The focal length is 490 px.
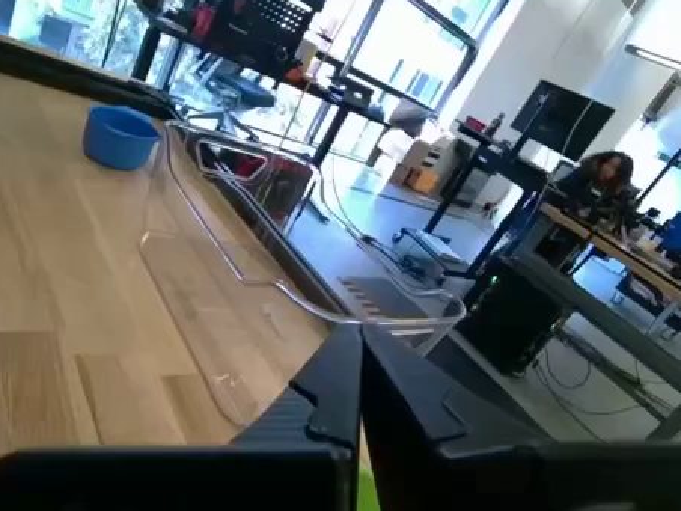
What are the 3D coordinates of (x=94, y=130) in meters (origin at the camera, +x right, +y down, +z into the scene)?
(-0.259, -0.131, 0.498)

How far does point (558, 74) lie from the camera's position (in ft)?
14.097

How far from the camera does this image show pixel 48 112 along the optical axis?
1.835 feet

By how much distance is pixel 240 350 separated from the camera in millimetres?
371

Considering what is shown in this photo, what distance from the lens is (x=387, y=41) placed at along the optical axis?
3734mm

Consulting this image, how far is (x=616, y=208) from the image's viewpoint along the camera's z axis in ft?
7.881

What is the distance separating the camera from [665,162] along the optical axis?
396.2cm

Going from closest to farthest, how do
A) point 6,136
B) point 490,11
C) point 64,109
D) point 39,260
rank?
point 39,260, point 6,136, point 64,109, point 490,11

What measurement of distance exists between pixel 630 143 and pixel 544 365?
2348 millimetres

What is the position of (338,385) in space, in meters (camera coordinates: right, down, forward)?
(0.000, 0.020, 0.074)

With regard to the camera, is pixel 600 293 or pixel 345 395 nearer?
pixel 345 395

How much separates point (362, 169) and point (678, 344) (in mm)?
2786

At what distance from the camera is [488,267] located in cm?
274.7

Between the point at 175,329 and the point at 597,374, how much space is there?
342.4 centimetres

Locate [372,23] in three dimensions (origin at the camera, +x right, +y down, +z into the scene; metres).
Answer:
(0.228, -1.672, 3.534)

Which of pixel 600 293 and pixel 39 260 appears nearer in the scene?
pixel 39 260

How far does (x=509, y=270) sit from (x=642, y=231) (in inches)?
24.81

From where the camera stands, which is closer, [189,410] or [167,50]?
[189,410]

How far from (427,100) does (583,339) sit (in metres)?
2.260

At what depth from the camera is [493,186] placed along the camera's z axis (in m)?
4.481

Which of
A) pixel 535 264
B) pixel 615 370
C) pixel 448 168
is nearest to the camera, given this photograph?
pixel 535 264

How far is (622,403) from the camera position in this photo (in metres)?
2.999

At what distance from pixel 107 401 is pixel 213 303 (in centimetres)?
14.3
